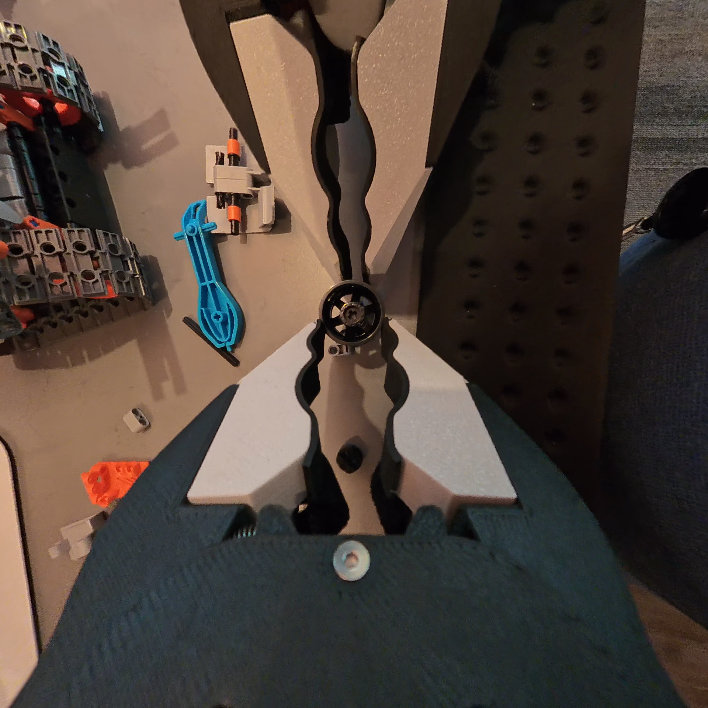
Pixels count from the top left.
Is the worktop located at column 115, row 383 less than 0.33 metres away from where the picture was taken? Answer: yep
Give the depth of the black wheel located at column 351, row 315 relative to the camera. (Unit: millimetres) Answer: 147 millimetres
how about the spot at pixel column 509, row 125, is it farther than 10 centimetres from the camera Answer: yep
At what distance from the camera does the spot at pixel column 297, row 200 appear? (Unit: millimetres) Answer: 122 millimetres
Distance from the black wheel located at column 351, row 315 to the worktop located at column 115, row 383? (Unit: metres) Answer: 0.178 metres
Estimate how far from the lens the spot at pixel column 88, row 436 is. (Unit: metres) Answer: 0.208 metres
